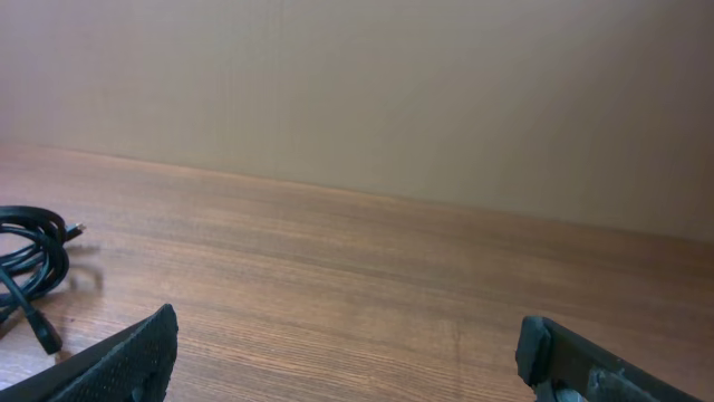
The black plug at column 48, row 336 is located 314 millimetres from the end effector's fingertips.
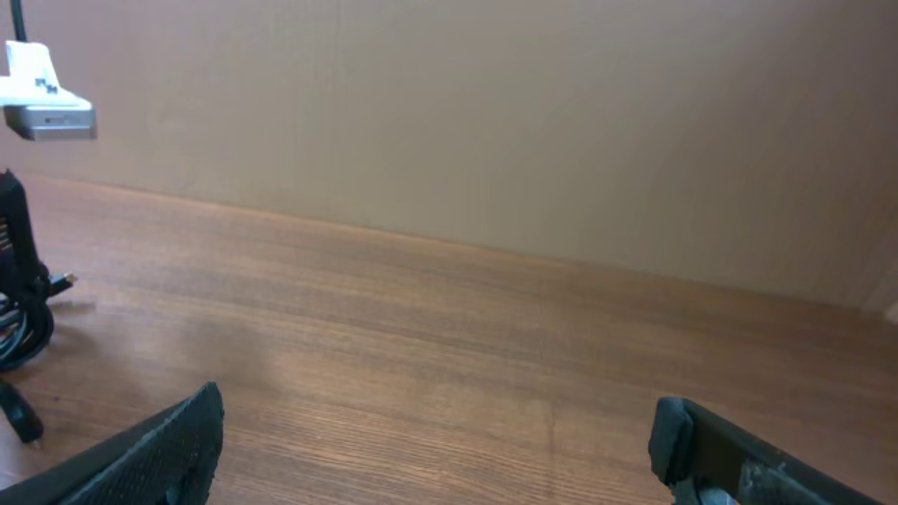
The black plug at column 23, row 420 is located 318 millimetres from the end effector's fingertips.
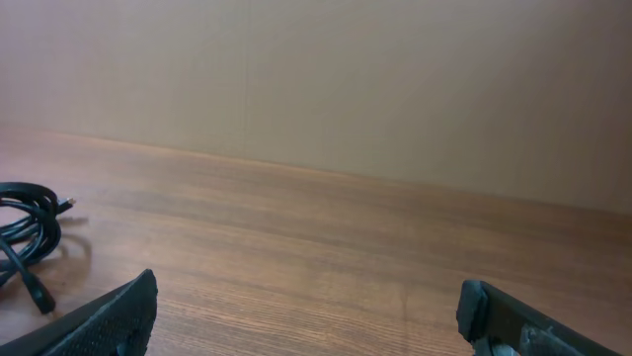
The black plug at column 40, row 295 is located 315 millimetres from the end effector's fingertips.
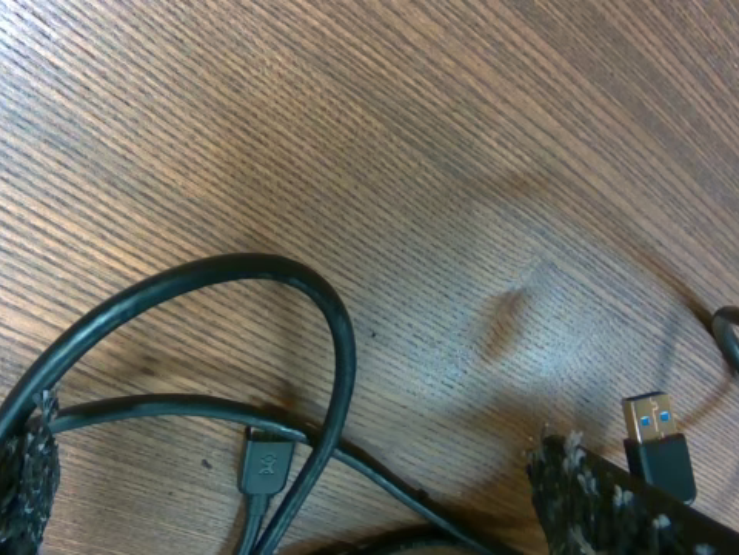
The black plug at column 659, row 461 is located 163 millimetres from the end effector's fingertips.
